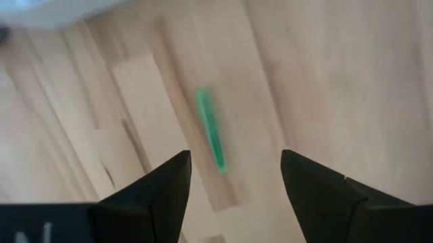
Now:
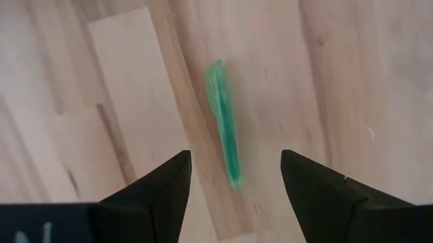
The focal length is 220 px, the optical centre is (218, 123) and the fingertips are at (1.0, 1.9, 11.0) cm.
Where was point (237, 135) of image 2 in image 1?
[220, 136]
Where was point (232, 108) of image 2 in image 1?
[214, 118]
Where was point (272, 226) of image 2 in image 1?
[253, 199]
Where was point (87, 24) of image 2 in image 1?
[112, 69]
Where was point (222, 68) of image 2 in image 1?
[206, 91]
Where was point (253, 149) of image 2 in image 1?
[232, 145]
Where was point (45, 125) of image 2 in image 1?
[88, 137]
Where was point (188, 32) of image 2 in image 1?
[180, 68]
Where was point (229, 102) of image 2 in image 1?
[212, 114]
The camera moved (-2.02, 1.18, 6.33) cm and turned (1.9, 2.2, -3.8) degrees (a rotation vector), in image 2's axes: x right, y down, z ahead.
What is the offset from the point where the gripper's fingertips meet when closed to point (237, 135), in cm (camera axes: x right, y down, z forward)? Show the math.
Same point in image 1: (220, 136)
Lens distortion: small
Without the rotation = (220, 136) rotated by (-1.9, -2.2, 3.8) degrees = (210, 143)
Parallax in x = 210 − 237 = -27 px
Pixels from centre = 210 − 218 = -8 px
Depth = (focal length × move right − pixels from centre × move ahead) / parallax = (220 × (-2.02) − (-8) × 6.33) / (-27) = (-444.4 − (-50.64)) / (-27) = -393.76 / (-27) = 14.6 cm
Right of the camera = (x − centre x) × depth / focal length = (237 − 218) × 14.6 / 220 = 1.3 cm
Down from the camera = (y − centre y) × depth / focal length = (135 − 123) × 14.6 / 220 = 0.8 cm
Offset = (right, down, depth) − fingertips = (1.3, 0.8, 14.6) − (1.0, 1.9, 11.0) = (0.3, -1.1, 3.6) cm
Between the fingers? no
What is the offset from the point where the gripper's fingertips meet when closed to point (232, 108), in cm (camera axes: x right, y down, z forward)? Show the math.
Same point in image 1: (214, 118)
Lens distortion: small
Without the rotation = (214, 118) rotated by (-1.9, -2.2, 3.8) degrees = (206, 125)
Parallax in x = 206 − 232 = -26 px
Pixels from centre = 206 − 218 = -12 px
Depth = (focal length × move right − pixels from centre × move ahead) / parallax = (220 × (-2.02) − (-12) × 6.33) / (-26) = (-444.4 − (-75.96)) / (-26) = -368.44 / (-26) = 14.2 cm
Right of the camera = (x − centre x) × depth / focal length = (232 − 218) × 14.2 / 220 = 0.9 cm
Down from the camera = (y − centre y) × depth / focal length = (108 − 123) × 14.2 / 220 = -1.0 cm
Offset = (right, down, depth) − fingertips = (0.9, -1.0, 14.2) − (1.0, 1.9, 11.0) = (-0.1, -2.9, 3.2) cm
Between the fingers? no
